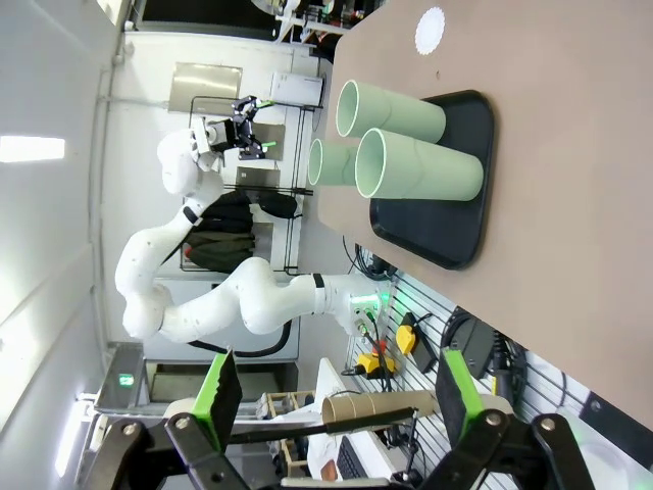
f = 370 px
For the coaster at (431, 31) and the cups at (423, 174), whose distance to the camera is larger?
From the camera's viewpoint, the farther of the coaster at (431, 31) and the cups at (423, 174) is the coaster.
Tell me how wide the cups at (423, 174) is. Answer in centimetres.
A grasp on the cups at (423, 174) requires a jaw opening of about 8 centimetres.
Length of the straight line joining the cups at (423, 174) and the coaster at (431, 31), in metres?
As the crow flies, the cups at (423, 174) to the coaster at (431, 31) is 0.34 metres.
